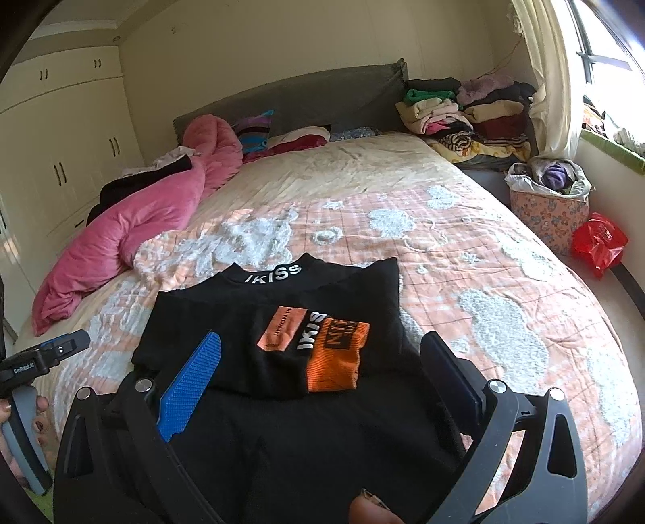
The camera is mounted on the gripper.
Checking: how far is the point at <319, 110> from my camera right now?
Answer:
The point at <319, 110> appears at a camera distance of 1.68 m.
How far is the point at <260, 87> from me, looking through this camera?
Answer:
Looking through the camera, the point at <260, 87> is about 1.68 m away.
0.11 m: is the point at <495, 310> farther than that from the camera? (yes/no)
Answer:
yes
